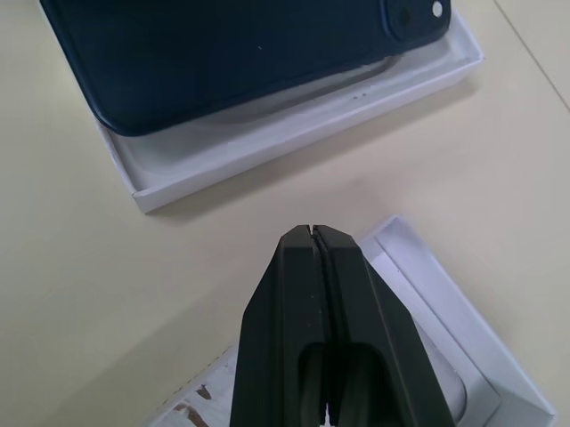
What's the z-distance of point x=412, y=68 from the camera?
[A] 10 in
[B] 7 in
B
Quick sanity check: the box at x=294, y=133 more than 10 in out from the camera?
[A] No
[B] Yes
A
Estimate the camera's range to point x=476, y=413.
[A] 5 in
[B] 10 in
A
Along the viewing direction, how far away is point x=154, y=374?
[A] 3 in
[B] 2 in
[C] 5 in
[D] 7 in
C
